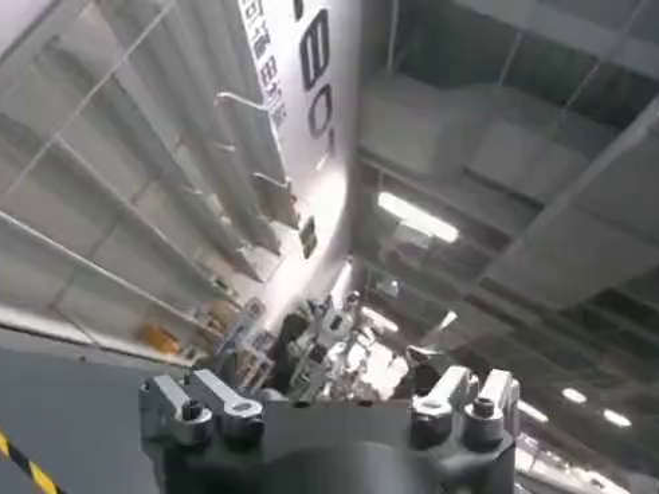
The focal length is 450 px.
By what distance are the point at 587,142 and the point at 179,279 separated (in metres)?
3.850

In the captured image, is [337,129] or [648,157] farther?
[337,129]

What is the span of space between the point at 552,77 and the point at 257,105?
2.740 m

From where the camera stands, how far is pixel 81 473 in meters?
1.156

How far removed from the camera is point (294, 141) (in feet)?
13.945

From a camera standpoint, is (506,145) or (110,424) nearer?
(110,424)

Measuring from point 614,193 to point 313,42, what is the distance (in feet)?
9.070

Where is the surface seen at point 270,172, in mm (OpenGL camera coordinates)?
(-474, 588, -3515)

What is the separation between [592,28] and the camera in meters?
3.071

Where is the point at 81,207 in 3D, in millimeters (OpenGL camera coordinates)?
(-1135, 181, -1959)

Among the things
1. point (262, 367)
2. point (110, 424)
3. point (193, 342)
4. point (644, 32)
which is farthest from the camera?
point (262, 367)

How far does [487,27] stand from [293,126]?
1.848 metres

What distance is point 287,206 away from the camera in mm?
4053

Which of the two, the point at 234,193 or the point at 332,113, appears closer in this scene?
the point at 234,193

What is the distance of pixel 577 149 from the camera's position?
433.2 centimetres

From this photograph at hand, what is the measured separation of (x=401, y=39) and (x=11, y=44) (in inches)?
153.61

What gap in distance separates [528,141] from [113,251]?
13.484ft

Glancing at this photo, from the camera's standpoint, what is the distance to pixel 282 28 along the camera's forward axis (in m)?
2.964

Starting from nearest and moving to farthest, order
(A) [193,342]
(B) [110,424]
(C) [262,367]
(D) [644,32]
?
(B) [110,424] → (D) [644,32] → (A) [193,342] → (C) [262,367]

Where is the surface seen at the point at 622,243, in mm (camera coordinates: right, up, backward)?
(2758, 30, -4332)

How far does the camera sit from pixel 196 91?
2256 millimetres

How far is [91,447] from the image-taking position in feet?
4.383

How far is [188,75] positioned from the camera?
83.75 inches
